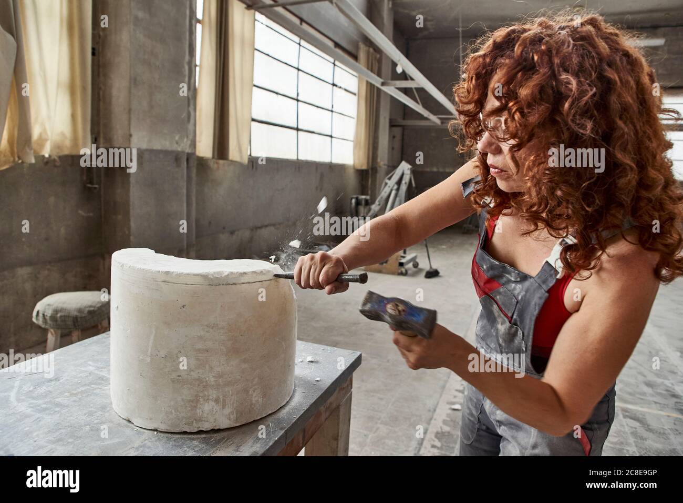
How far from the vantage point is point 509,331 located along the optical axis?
1.30 metres

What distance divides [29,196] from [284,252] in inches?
113

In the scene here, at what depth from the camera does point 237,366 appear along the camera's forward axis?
1.34 meters

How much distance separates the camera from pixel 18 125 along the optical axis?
3188 millimetres

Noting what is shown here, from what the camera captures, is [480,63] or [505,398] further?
[480,63]

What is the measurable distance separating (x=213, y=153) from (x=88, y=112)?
2139 mm

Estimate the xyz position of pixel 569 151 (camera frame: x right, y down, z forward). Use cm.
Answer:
(51, -23, 104)

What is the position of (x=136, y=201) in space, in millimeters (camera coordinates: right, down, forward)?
(-1781, -437, 4020)

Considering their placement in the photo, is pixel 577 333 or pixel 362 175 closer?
pixel 577 333

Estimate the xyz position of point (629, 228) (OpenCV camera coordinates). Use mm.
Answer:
(649, -52, 1042)

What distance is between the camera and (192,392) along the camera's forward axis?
1.32 metres

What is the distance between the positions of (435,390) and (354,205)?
5.80m

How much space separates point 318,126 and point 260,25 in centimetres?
257

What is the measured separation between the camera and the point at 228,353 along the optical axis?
4.32 ft

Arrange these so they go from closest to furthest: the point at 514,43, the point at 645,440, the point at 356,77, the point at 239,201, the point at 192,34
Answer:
the point at 514,43 < the point at 645,440 < the point at 192,34 < the point at 239,201 < the point at 356,77

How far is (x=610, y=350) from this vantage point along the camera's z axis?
95cm

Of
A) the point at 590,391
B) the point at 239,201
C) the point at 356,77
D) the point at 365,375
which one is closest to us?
the point at 590,391

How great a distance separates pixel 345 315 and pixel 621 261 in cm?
421

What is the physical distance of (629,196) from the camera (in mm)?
1030

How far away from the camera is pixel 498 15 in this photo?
456 inches

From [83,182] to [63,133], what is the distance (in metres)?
0.50

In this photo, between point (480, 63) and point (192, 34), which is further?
point (192, 34)
